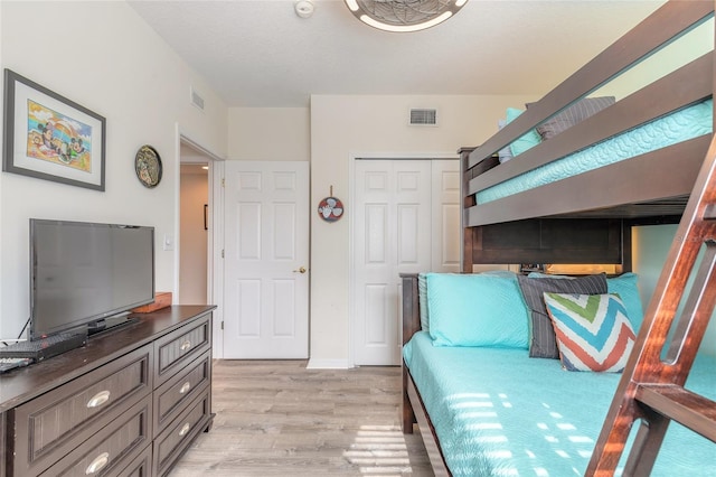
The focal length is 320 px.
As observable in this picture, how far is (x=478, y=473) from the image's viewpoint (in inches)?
33.0

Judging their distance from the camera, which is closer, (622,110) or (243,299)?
(622,110)

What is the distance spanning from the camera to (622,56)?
95cm

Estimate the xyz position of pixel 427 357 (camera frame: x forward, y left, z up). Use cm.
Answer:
(154, -33, -57)

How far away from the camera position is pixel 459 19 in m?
2.02

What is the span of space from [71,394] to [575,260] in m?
2.68

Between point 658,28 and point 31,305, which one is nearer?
point 658,28

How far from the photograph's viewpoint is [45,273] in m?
1.16

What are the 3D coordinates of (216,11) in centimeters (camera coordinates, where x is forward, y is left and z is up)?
(196, 86, 137)

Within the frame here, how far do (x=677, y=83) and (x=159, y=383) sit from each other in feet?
6.96

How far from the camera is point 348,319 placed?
3.14 meters

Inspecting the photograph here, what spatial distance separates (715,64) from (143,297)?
7.44 feet

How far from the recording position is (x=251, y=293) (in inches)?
131

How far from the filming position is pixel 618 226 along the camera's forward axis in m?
2.20

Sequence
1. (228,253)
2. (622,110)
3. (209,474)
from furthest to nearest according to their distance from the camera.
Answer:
(228,253), (209,474), (622,110)

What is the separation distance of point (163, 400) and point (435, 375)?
1.28 m

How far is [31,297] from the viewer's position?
3.62ft

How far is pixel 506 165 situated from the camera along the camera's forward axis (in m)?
1.63

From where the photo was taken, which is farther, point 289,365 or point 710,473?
point 289,365

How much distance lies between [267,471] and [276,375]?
1.26 metres

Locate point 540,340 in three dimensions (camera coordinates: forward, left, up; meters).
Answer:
(1.56, -0.89, -0.50)

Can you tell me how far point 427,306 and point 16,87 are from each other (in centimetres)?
205

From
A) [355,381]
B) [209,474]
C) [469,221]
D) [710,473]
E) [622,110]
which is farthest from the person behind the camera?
[355,381]
